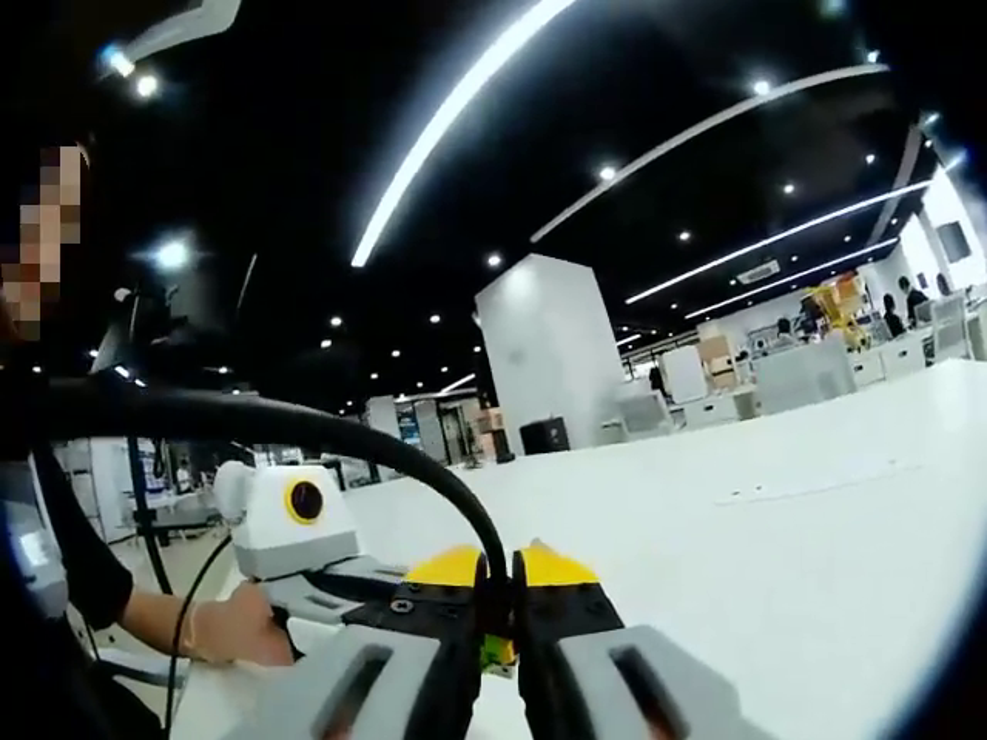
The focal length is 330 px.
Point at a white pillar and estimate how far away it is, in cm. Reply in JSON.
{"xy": [552, 355], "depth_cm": 303.0}
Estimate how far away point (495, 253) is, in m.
3.33
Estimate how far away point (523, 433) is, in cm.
290.9
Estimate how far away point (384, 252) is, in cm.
302.8
